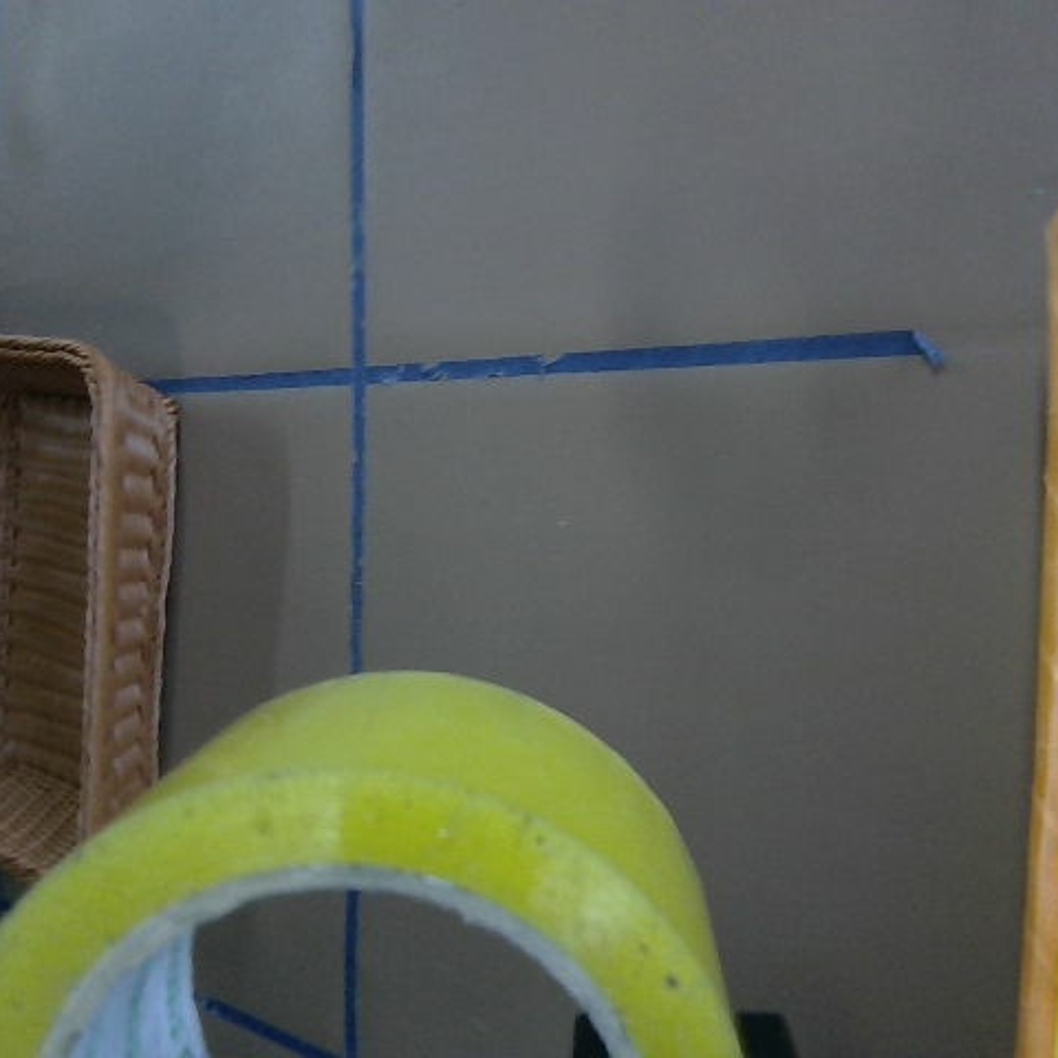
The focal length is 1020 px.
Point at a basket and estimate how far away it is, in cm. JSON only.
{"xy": [45, 450], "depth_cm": 73.0}
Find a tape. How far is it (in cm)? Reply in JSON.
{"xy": [446, 792], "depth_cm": 10.5}
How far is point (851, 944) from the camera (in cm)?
41.6
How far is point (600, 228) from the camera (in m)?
0.476
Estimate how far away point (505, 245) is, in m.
0.507
